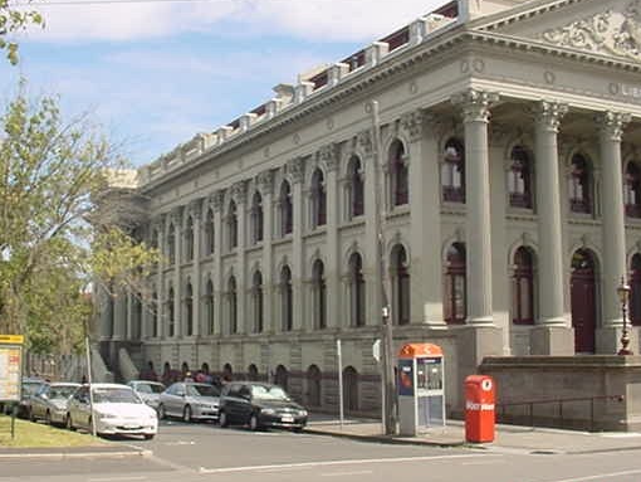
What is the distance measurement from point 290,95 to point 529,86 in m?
15.5

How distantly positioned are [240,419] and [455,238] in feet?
32.8

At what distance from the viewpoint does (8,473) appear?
17.4 meters

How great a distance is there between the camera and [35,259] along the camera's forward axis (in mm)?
26175

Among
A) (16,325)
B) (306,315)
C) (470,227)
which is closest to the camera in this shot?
(16,325)

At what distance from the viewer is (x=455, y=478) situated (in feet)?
55.5

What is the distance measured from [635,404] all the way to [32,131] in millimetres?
18267

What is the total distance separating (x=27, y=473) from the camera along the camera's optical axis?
1743 centimetres

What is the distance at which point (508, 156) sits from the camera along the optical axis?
121 ft

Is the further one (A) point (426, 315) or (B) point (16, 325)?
(A) point (426, 315)

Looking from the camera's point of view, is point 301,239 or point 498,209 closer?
point 498,209

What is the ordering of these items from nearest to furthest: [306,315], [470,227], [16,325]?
[16,325] < [470,227] < [306,315]

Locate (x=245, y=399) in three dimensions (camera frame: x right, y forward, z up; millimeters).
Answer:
(-2492, 32842, -5279)

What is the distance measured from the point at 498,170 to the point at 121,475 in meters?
22.5

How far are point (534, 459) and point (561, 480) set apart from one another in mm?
4833

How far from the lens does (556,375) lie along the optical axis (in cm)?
2981

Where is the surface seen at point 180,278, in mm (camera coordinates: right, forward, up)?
(-8089, 56857, -2176)

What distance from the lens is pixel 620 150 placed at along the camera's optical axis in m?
37.5

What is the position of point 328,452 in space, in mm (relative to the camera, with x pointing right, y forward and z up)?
(192, 23233, -4970)

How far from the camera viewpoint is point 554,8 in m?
34.4

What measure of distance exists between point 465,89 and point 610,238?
765cm

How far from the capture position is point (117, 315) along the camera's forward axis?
64.3 meters

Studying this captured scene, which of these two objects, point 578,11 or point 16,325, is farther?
point 578,11
